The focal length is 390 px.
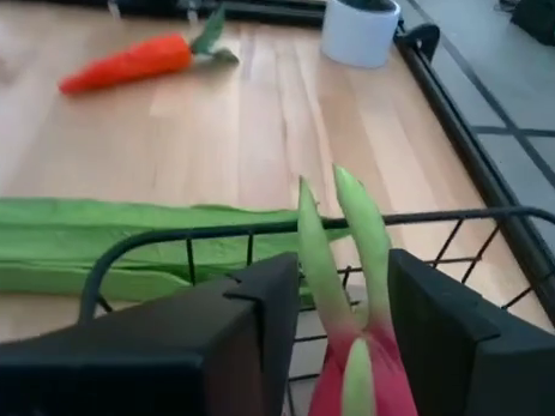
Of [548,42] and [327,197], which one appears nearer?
[327,197]

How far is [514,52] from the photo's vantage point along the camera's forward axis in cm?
280.3

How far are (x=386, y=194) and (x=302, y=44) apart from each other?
1.021 feet

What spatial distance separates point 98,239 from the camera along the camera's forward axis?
10.09 inches

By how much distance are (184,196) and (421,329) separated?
0.295 m

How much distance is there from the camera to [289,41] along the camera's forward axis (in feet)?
1.871

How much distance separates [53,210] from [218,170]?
0.147 meters

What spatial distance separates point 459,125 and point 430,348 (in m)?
0.425

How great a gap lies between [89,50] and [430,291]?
0.544m

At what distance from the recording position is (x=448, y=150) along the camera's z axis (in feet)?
1.399

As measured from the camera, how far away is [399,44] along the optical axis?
22.97 inches

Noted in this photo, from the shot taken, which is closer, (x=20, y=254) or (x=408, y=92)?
(x=20, y=254)

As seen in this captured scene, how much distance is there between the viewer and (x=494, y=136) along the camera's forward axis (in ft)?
6.483

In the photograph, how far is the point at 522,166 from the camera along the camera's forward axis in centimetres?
182.7

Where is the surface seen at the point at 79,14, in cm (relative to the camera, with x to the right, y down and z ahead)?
(-27.8, -27.3, 56.4)

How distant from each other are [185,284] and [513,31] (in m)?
3.814

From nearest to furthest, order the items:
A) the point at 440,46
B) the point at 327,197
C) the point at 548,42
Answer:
the point at 327,197, the point at 440,46, the point at 548,42

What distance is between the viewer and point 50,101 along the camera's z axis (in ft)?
1.385

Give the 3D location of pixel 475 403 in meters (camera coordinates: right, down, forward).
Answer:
(0.029, 0.029, 0.054)

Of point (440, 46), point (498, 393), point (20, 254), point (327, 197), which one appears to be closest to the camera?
point (498, 393)

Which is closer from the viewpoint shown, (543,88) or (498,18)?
(543,88)

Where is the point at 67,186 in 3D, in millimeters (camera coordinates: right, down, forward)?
(-178, -19, 344)

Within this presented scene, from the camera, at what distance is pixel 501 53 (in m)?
2.758
